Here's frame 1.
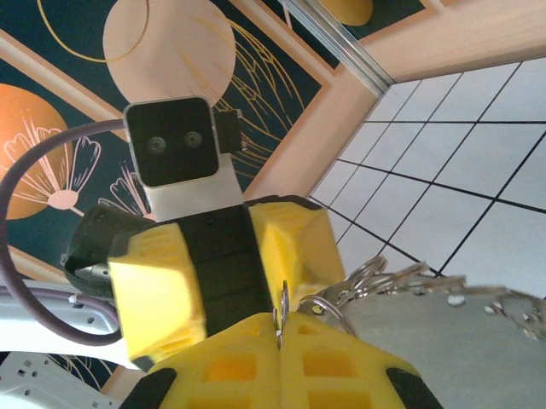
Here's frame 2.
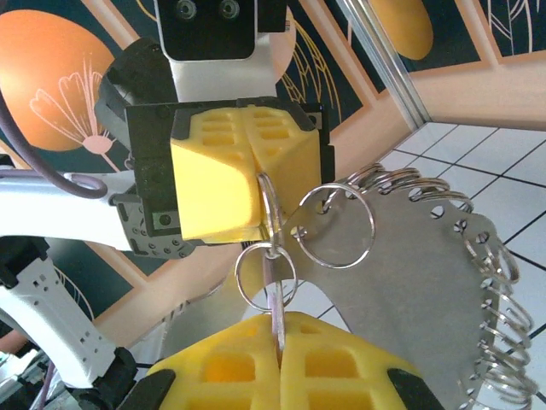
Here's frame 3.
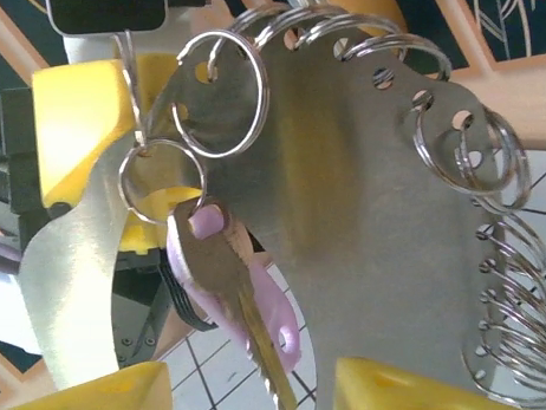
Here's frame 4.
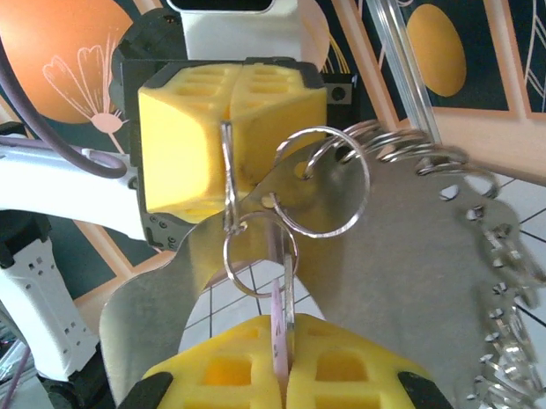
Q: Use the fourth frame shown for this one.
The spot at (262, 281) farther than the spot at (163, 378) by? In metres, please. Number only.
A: 0.639
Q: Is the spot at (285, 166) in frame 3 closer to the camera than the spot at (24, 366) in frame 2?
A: Yep.
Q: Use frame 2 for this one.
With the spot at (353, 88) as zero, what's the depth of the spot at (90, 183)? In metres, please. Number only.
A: -0.483
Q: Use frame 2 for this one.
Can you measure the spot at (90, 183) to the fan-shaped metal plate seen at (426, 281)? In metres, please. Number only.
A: 0.276
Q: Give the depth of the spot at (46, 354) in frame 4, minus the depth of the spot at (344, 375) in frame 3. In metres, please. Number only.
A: 0.345
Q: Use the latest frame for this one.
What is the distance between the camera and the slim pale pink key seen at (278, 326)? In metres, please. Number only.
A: 0.070
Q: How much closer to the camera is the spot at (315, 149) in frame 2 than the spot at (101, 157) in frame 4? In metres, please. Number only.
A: 0.169
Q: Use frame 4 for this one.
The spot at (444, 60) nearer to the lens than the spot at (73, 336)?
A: Nope.
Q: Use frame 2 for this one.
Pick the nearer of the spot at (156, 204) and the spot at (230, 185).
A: spot at (230, 185)
